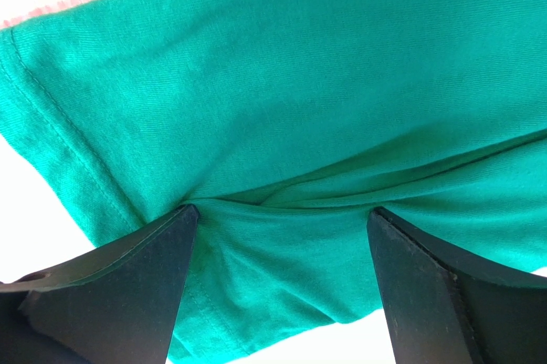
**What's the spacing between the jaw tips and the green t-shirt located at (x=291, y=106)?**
48mm.

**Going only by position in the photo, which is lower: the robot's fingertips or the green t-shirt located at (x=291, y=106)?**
The robot's fingertips.

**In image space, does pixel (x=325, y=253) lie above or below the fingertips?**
Below.

